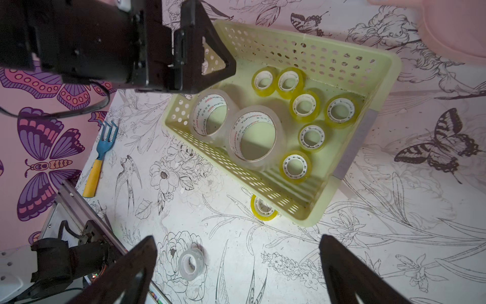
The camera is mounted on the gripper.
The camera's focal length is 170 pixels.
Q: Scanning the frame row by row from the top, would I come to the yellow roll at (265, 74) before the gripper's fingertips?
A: Yes.
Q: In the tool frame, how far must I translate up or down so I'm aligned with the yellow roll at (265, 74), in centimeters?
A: The gripper's vertical error to the yellow roll at (265, 74), expressed in its own frame, is 6.1 centimeters up.
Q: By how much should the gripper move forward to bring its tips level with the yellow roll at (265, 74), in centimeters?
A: I'd say 29.3 centimeters.
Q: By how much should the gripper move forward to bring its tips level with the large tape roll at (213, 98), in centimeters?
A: I'd say 28.9 centimeters.
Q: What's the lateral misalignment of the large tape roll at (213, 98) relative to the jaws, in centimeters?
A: 5.3 centimeters left to line up with the large tape roll at (213, 98).
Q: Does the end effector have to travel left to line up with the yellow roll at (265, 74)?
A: no
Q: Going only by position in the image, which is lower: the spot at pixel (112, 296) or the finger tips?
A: The spot at pixel (112, 296) is lower in the image.
